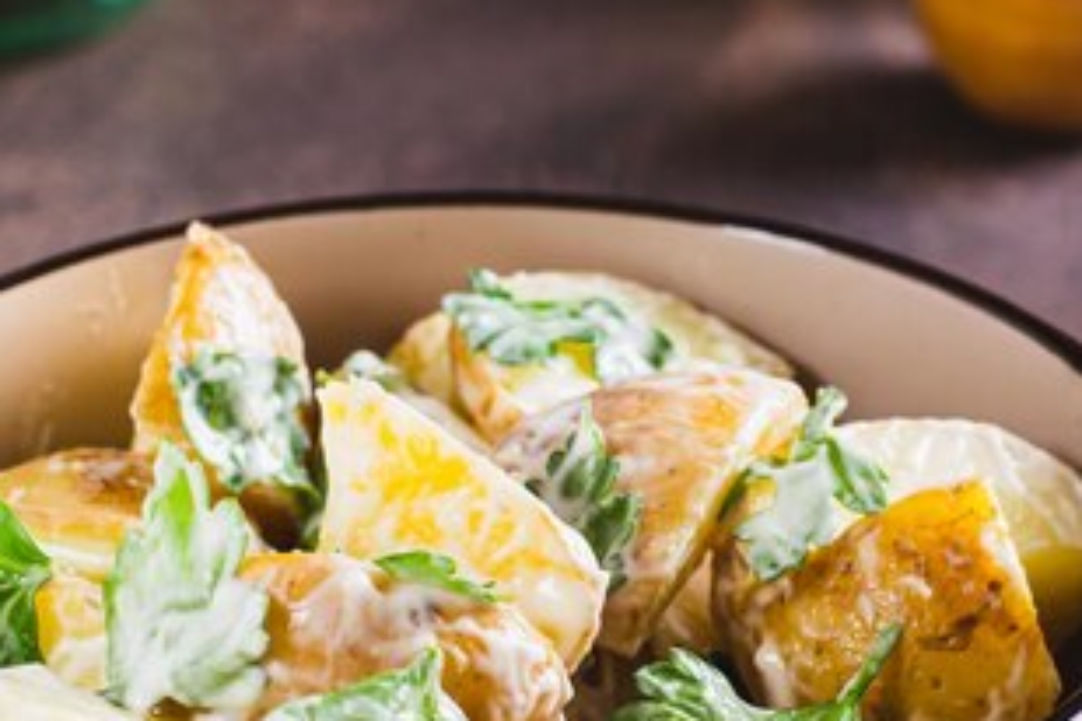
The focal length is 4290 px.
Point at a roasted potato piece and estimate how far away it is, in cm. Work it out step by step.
Position in the image: (576, 372)
Edge pixels: (393, 362), (779, 355)
Size in pixels = sqrt((779 - 393)^2 + (362 - 355)^2) = 386 px
Real size ≈ 4.7 cm
Depth = focal length * real size / size in pixels = 4290 * 4.7 / 386 = 52.2 cm
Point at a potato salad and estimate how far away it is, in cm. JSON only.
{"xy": [477, 593], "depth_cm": 45.7}
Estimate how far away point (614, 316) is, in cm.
54.1
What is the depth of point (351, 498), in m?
0.485
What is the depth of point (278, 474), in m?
0.514
